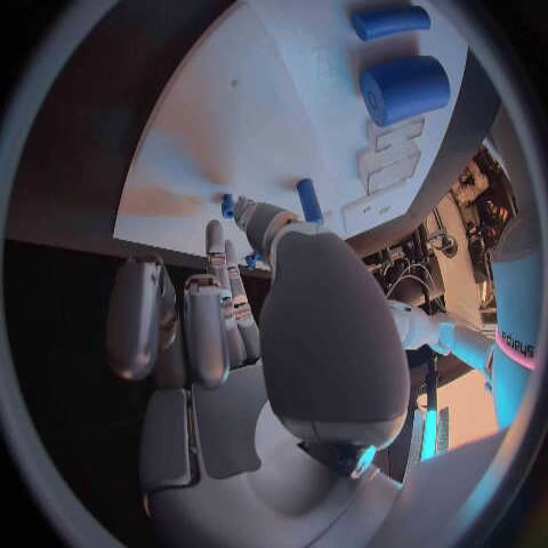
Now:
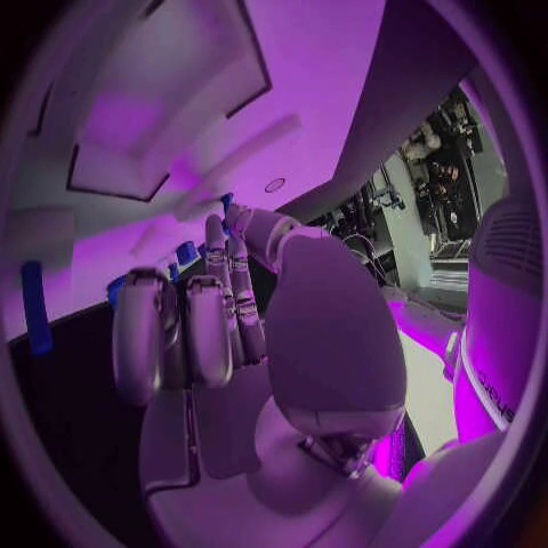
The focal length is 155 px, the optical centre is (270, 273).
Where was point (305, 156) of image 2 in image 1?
[400, 197]
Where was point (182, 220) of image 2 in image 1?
[342, 215]
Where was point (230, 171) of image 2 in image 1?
[377, 196]
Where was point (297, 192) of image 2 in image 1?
[386, 219]
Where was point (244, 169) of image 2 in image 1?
[381, 197]
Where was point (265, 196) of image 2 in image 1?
[375, 216]
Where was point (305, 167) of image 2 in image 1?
[397, 202]
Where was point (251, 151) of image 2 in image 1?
[387, 190]
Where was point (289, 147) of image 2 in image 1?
[397, 191]
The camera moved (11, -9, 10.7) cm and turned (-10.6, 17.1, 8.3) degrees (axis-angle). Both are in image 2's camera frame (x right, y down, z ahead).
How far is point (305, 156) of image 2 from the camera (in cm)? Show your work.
Match in image 1: (400, 197)
Lens distortion: too large to triangulate
Depth ≈ 12.6 cm
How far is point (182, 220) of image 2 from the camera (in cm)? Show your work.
Match in image 1: (342, 215)
Lens distortion: too large to triangulate
Depth ≈ 12.2 cm
